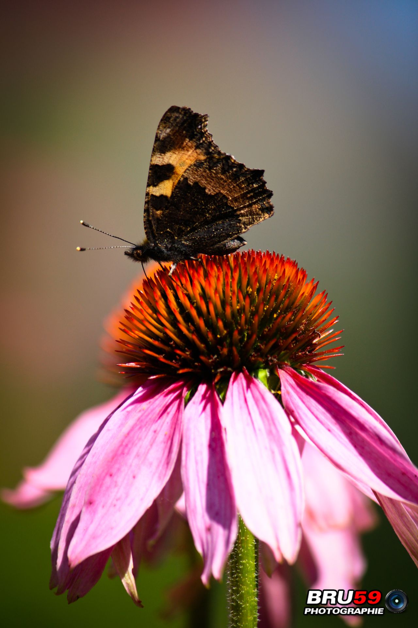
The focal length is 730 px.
The spiky flower disc at (227, 318) has a depth from the camera of 12.2 cm.
The drooping pink petal at (207, 481) sits 10.1 cm from the camera.
The span of the spiky flower disc at (227, 318) along its longest direction is 3.6 cm.
Measured from the camera, the butterfly at (196, 195) is 14.1 cm away.
